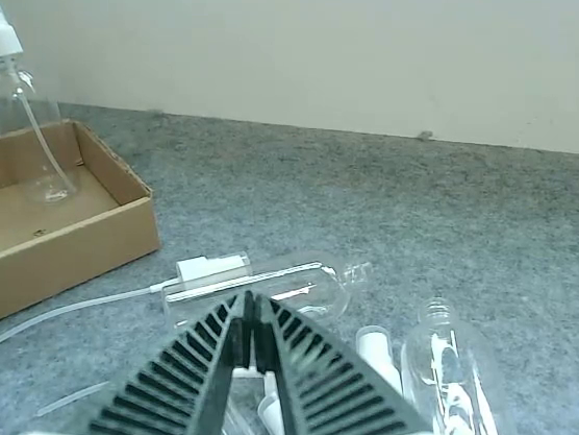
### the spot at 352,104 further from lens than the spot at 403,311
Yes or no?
yes

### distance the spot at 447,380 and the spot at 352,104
approximately 0.277 m

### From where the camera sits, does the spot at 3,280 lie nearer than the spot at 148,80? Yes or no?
yes

